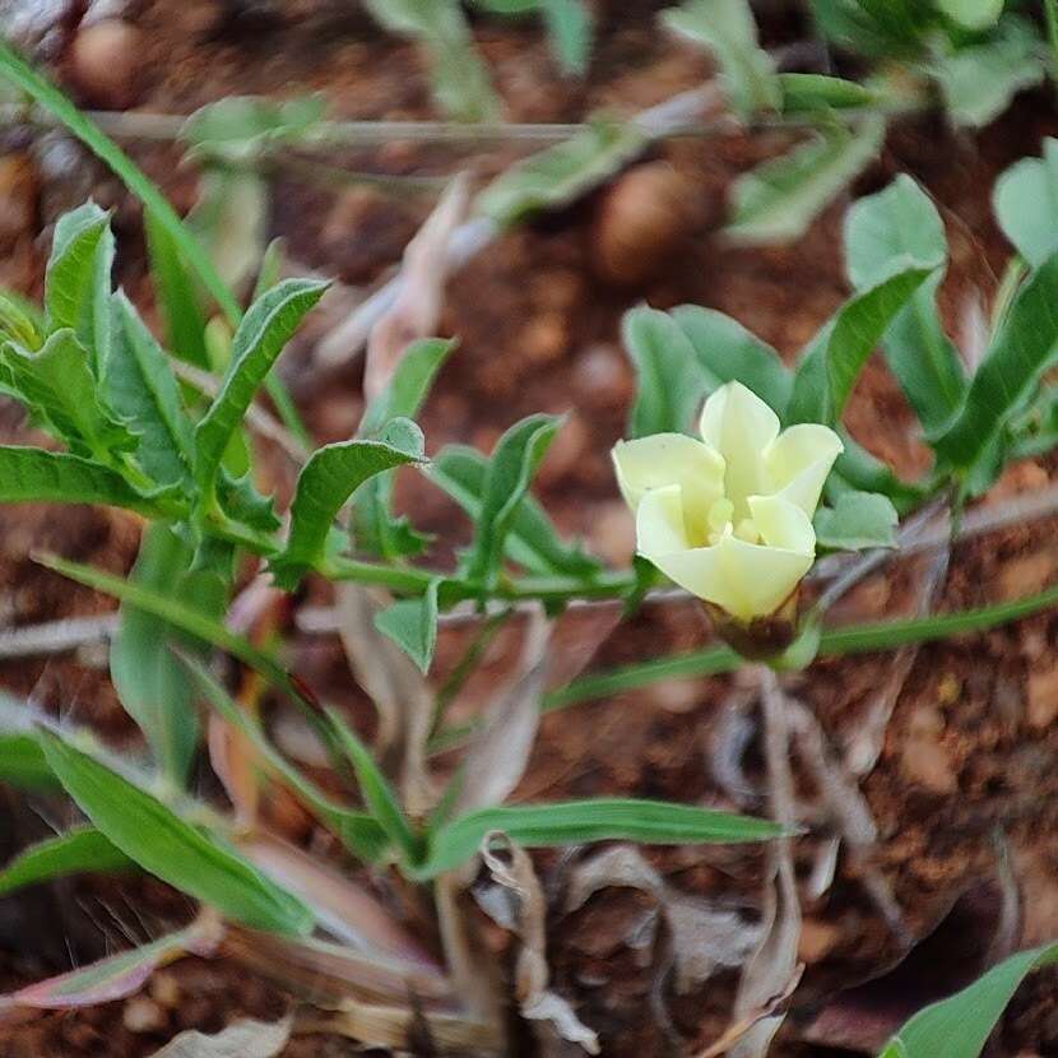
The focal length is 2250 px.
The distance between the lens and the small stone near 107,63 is 22.6cm.
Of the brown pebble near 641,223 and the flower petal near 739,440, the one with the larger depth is the brown pebble.
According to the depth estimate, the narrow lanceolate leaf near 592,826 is 16.8cm from the camera.
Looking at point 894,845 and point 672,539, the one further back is point 894,845.
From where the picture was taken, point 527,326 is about 21.0cm away.
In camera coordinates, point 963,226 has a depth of 21.1cm.
